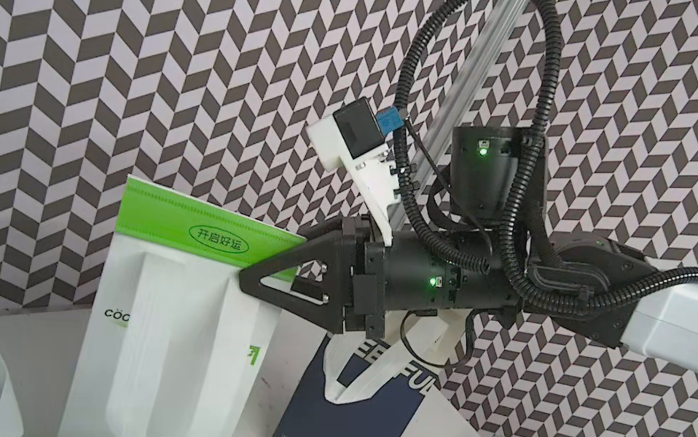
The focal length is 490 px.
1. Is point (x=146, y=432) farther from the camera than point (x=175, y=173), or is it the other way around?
point (x=175, y=173)
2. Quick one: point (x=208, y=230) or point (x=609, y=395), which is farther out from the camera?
point (x=609, y=395)
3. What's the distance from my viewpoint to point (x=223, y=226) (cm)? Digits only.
34.1
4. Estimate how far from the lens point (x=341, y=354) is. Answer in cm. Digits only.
45.0
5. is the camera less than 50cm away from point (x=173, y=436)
Yes
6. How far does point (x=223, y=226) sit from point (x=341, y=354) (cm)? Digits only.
17.7
